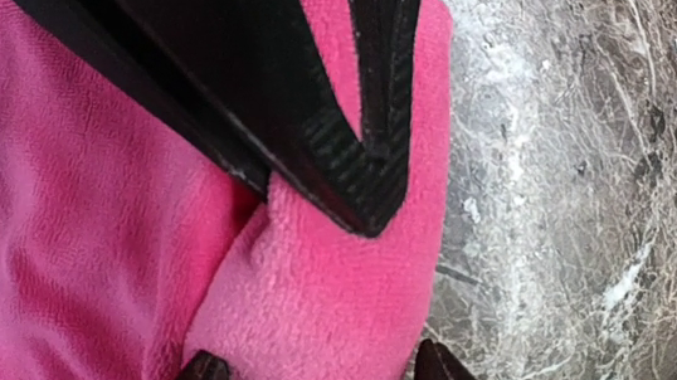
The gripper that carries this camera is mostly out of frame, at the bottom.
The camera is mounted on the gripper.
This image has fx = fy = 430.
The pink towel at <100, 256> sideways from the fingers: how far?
Looks like 6.2 cm to the left.
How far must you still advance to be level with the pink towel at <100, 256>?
2.2 cm forward.
